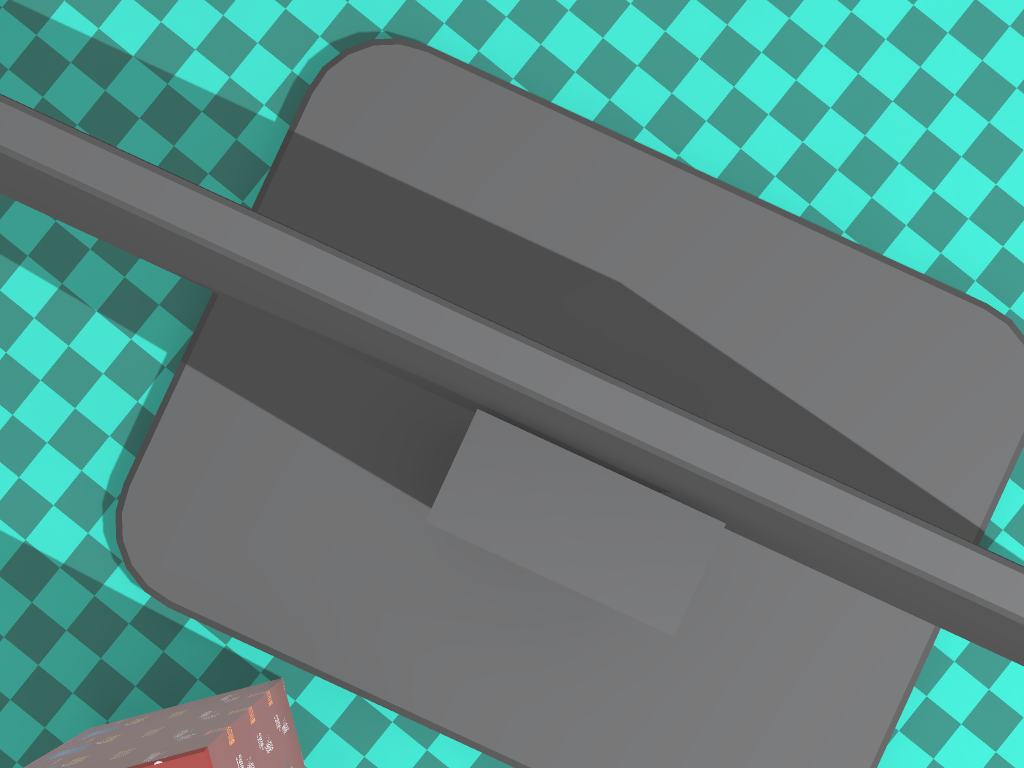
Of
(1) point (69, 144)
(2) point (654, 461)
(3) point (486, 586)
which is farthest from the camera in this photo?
(3) point (486, 586)

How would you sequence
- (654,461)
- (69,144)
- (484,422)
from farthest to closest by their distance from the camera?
(484,422), (654,461), (69,144)

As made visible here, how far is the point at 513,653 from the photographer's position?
39.91 inches

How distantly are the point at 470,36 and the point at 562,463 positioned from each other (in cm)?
30.6

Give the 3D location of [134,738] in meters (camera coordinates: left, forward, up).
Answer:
(0.089, 0.876, -0.084)

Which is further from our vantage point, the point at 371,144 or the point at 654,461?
the point at 371,144

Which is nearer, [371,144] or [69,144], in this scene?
[69,144]

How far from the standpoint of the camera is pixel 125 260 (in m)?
1.026

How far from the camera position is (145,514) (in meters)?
1.014

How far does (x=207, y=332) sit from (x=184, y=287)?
0.018 m

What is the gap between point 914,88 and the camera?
102.9 centimetres

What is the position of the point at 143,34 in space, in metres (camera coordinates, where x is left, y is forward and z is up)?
(0.102, 1.028, 0.097)

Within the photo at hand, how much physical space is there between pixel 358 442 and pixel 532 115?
0.102m

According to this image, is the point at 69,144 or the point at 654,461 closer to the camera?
the point at 69,144

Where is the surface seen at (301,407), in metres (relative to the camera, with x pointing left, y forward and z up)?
(0.058, 1.015, -0.006)

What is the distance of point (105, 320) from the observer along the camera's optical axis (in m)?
1.026

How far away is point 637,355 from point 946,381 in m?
0.085

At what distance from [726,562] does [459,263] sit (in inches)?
4.32

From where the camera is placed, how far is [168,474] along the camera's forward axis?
101.5cm

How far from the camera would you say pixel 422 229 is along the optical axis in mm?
1017

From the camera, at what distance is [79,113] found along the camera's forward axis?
3.371 ft

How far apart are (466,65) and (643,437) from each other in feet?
1.521

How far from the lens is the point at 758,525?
2.319ft
